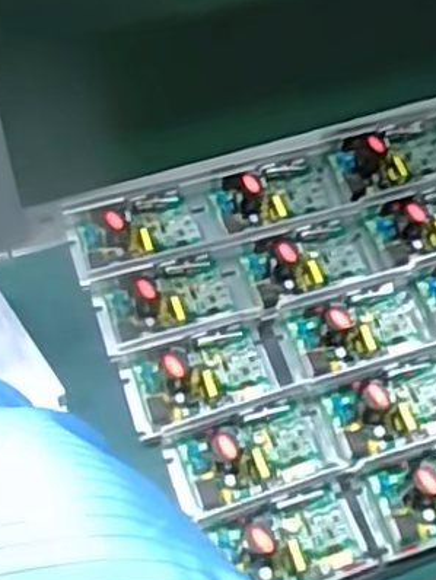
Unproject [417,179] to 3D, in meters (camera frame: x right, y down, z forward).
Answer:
(0.192, -0.107, 0.847)

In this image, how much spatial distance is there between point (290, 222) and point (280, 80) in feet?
1.093

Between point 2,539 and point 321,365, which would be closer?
point 2,539

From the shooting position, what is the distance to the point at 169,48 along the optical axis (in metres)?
1.052

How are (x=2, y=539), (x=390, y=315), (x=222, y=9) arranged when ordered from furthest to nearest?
1. (x=222, y=9)
2. (x=390, y=315)
3. (x=2, y=539)

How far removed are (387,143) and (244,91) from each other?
302mm

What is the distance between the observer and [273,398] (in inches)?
28.53

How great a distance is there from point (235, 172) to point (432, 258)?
20.2 cm

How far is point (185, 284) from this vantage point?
2.623 ft

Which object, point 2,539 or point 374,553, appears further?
point 374,553

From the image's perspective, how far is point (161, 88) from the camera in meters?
1.081

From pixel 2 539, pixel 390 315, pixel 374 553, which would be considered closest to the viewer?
pixel 2 539

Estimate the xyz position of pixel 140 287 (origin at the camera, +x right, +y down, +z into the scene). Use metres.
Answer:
(-0.066, -0.002, 0.749)

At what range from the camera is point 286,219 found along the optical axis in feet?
2.678

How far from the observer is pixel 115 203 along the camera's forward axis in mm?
809

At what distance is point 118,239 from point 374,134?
10.45 inches

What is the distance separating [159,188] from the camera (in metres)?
0.821

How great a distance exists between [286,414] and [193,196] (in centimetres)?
23.6

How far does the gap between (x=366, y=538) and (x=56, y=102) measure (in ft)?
2.049

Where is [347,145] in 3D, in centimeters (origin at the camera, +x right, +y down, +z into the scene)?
(12.8, -14.4, 86.6)

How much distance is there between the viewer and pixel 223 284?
81.1cm

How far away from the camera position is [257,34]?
1045 mm

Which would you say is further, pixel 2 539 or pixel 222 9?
pixel 222 9
